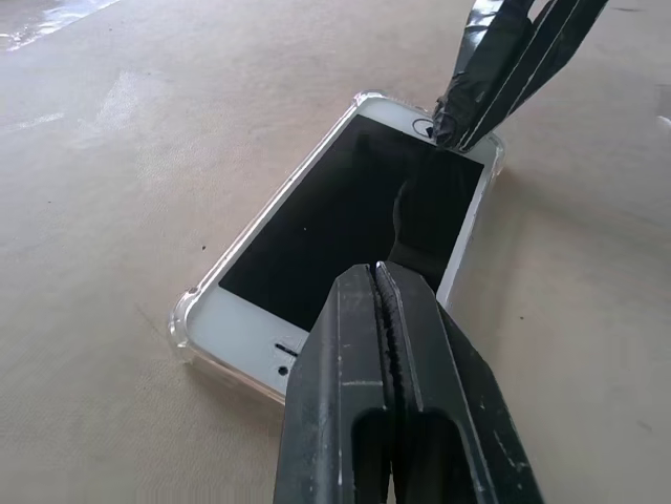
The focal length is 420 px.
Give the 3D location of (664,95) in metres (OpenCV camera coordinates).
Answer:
(0.161, -0.078, 0.199)

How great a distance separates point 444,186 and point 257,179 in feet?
0.202

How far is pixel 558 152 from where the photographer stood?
0.161m

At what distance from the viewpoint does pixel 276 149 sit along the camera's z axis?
0.461 feet

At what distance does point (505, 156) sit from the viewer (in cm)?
15.1

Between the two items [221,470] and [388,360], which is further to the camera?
[221,470]

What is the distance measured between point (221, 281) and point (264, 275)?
11mm

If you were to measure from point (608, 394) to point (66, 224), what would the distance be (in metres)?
0.155

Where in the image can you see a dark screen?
(346, 226)

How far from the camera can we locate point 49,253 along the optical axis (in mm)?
108

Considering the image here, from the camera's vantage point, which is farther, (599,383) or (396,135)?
(396,135)

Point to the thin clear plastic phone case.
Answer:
(180, 319)

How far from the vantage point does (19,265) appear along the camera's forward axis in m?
0.105

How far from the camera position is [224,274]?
10.5 cm

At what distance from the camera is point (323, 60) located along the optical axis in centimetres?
17.7

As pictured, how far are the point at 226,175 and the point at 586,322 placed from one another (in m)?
0.118

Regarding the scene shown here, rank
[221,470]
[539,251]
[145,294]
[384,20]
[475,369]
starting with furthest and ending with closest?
[384,20], [539,251], [145,294], [221,470], [475,369]

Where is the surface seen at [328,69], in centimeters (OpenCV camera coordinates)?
(-0.3, -7.7, 17.3)

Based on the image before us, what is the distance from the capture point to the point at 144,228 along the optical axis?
11.7 cm
